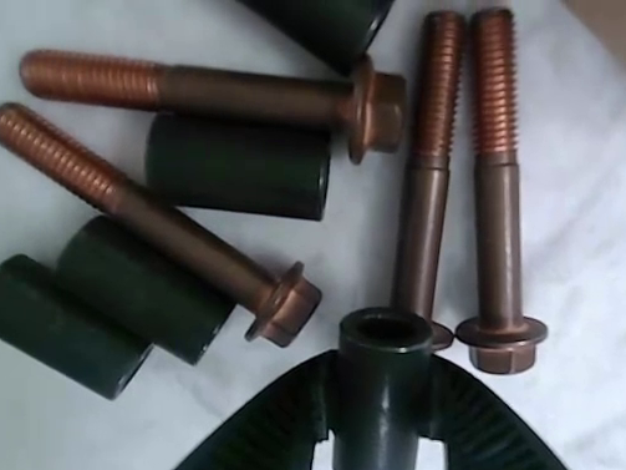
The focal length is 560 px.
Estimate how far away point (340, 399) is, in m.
0.120
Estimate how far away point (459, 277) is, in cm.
13.2
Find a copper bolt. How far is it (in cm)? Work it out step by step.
Pixel: (366, 106)
Endpoints: (90, 103), (404, 111)
Apparent size = sqrt((404 - 90)^2 + (111 - 103)^2) = 314 px
Actual size ≈ 6.3 cm
Depth = focal length * actual size / apparent size = 560 * 6.3 / 314 = 11.2 cm
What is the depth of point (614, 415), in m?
0.148
